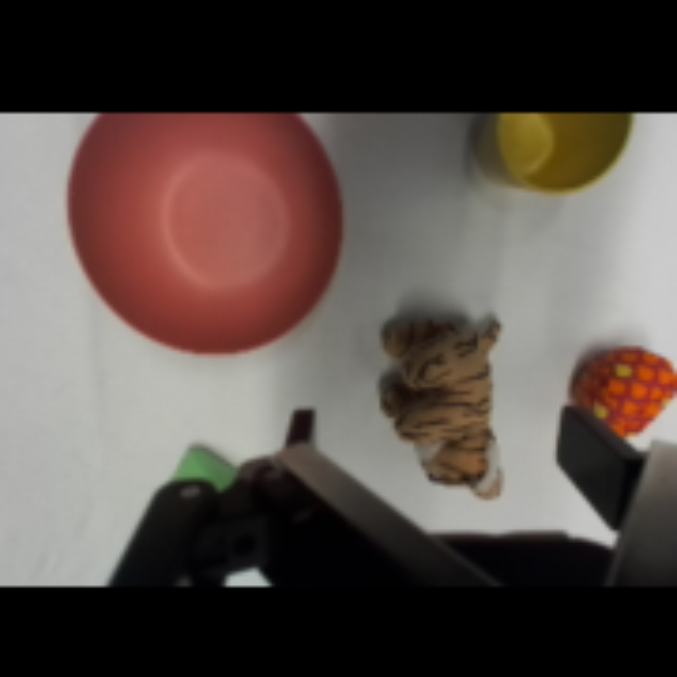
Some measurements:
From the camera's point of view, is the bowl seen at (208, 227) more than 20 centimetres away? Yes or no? Yes
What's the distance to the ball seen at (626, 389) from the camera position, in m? Roughly 0.313 metres from the viewpoint.
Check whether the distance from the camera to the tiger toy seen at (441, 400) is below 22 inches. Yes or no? Yes
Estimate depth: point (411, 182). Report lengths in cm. The camera is 33.9 centimetres from point (411, 182).
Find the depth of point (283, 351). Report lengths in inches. It's roughly 14.3 inches from the lens.
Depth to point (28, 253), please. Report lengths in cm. Roughly 35.1 centimetres.
